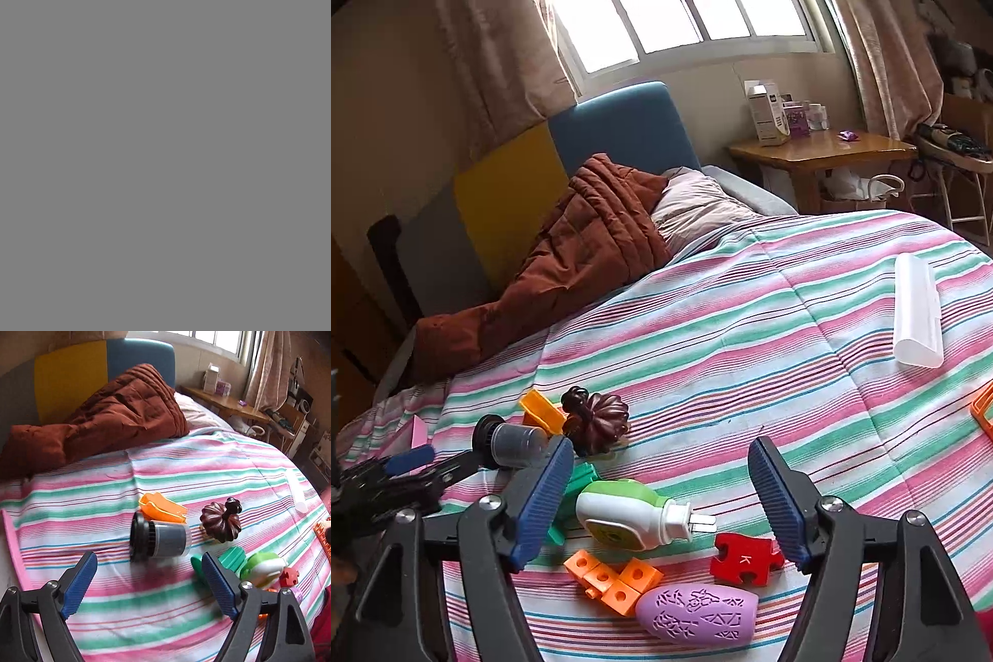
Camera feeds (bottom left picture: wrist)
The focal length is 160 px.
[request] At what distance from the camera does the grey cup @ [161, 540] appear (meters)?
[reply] 0.158
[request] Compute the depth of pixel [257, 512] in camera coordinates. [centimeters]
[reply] 26.8
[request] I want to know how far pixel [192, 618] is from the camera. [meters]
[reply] 0.137
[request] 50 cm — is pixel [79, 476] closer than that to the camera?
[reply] yes
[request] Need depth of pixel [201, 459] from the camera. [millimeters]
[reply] 337
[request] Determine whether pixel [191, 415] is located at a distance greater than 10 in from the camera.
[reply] yes
